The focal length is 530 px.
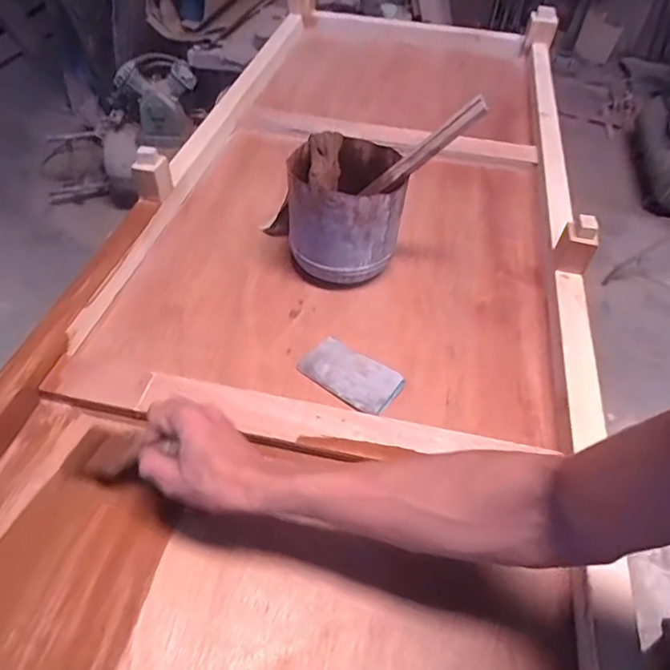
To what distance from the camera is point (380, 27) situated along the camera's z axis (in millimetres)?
1234

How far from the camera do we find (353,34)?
1.274 meters

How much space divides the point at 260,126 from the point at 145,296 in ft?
1.653

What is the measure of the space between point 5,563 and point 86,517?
7.1 cm

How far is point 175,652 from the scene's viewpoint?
430 millimetres

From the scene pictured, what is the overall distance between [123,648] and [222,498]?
156mm

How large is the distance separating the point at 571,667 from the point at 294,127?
90.6 centimetres

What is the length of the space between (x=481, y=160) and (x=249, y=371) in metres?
0.587

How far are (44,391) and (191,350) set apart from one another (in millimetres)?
164

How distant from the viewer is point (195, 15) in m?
2.193

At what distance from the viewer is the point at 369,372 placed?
62.0 centimetres

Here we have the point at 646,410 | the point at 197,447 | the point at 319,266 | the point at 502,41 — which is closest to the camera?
the point at 197,447

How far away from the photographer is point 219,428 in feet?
1.422

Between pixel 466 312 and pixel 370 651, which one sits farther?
pixel 466 312

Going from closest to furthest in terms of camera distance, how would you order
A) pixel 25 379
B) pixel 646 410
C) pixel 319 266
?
1. pixel 25 379
2. pixel 319 266
3. pixel 646 410

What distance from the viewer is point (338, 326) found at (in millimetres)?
671

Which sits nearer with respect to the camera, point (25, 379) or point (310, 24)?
point (25, 379)

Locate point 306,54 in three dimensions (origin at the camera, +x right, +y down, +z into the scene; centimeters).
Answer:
(-7.3, -72.3, 136.6)

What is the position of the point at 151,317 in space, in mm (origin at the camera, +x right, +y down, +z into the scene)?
(-228, -21, 657)

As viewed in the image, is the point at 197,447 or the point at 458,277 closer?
the point at 197,447

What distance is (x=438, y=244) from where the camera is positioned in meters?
0.823

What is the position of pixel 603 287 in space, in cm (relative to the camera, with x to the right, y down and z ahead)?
(125.0, -22.2, 247.0)

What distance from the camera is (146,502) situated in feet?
1.649
